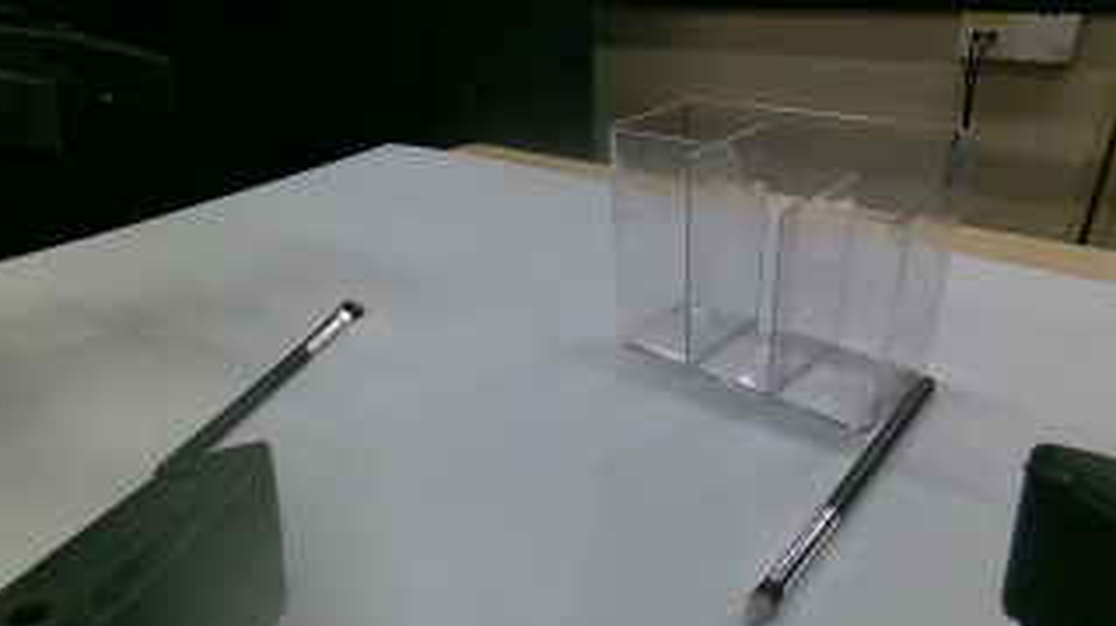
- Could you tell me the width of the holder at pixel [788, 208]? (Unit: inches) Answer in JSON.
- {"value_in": 5.1}
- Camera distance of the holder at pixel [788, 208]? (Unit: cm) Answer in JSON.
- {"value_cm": 26.3}
